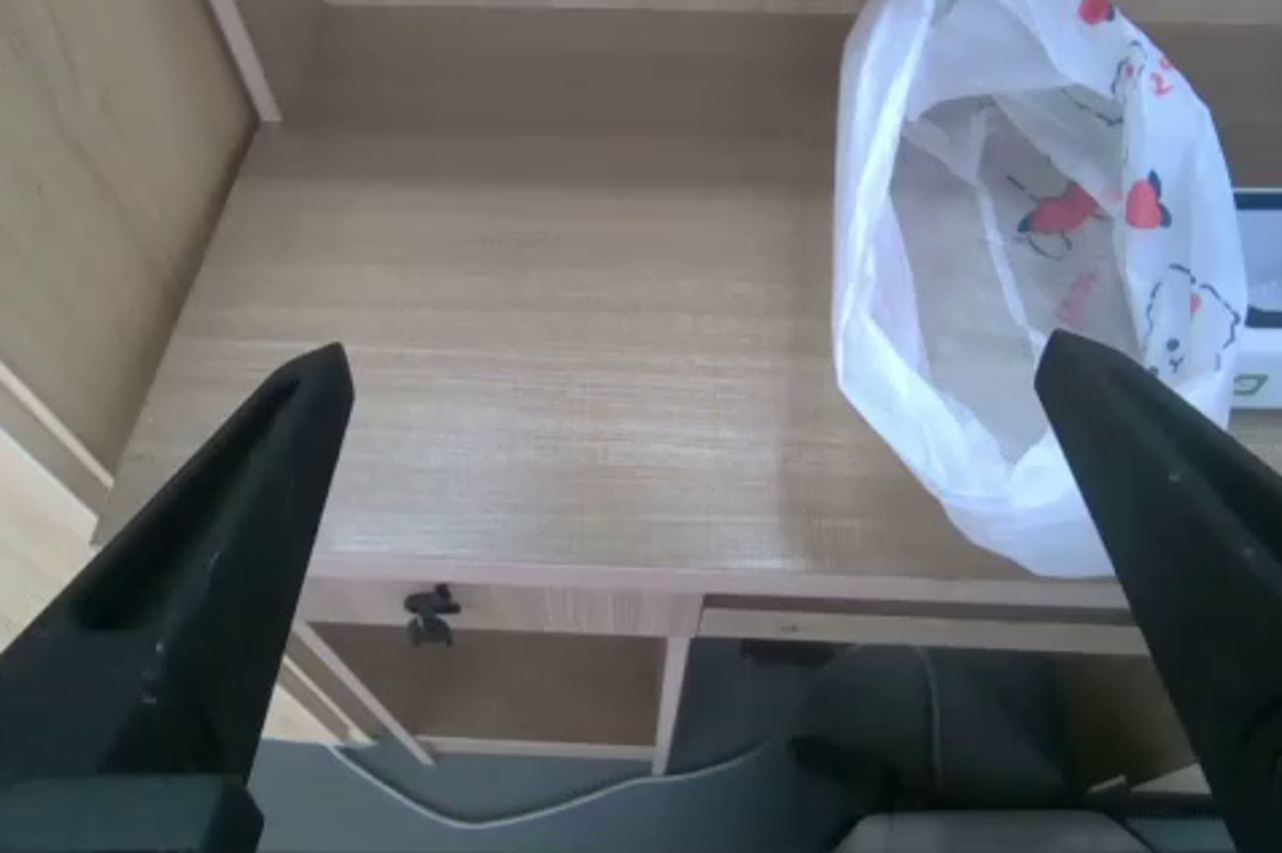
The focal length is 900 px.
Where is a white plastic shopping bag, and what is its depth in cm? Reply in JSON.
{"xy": [1035, 213], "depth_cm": 57.5}
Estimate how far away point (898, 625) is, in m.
0.55
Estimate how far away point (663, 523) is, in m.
0.46
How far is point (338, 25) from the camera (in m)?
0.70
